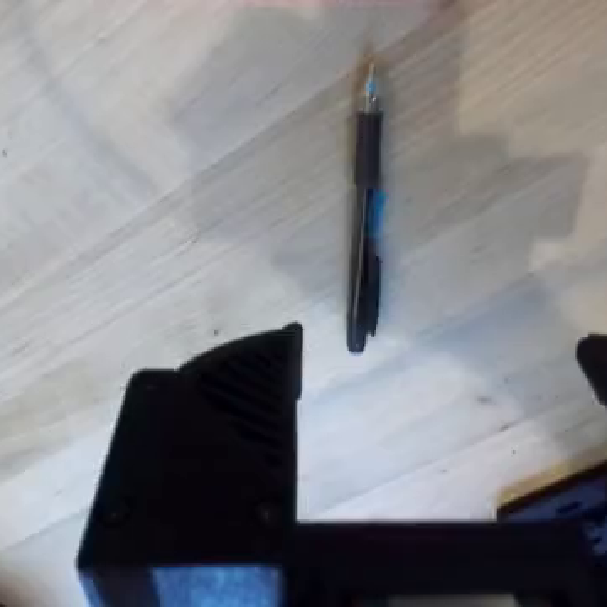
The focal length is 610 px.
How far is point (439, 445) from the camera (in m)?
0.372
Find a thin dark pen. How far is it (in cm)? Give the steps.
Pixel: (363, 213)
Endpoints: (361, 351), (374, 70)
Size in the image = √((374 − 361)² + (351 − 70)²) = 281 px
Real size ≈ 13.9 cm
Distance = focal length × real size ÷ size in the image = 610 × 13.9 ÷ 281 = 30.2 cm
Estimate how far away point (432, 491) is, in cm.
39.1
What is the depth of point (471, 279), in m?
0.317
